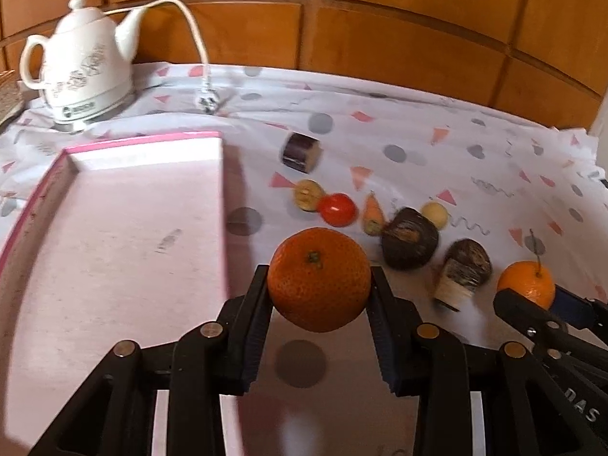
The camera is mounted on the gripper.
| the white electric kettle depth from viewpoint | 28.6 centimetres. |
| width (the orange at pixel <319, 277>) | 3.8 centimetres. |
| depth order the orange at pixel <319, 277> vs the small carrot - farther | The small carrot. |
